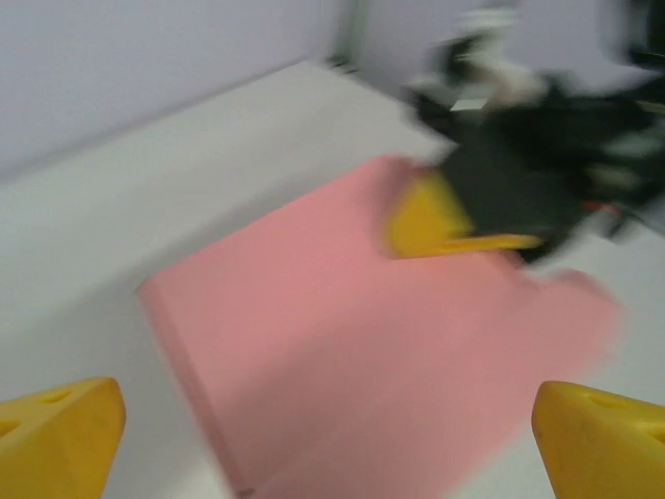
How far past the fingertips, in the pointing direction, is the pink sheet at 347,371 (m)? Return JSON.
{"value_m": 0.063}

